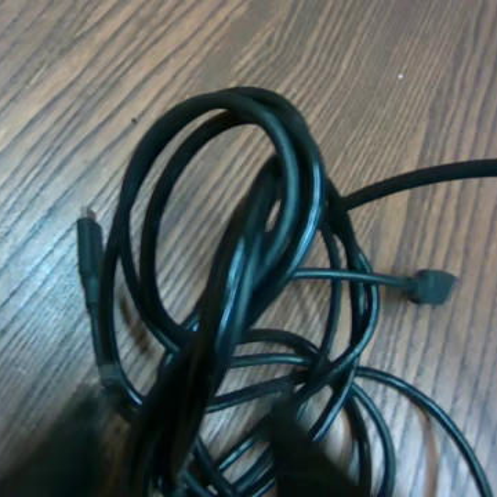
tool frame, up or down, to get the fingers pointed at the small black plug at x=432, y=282 Down.
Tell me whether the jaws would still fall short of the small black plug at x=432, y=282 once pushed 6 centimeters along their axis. Yes.
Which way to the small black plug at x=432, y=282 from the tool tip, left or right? Right.
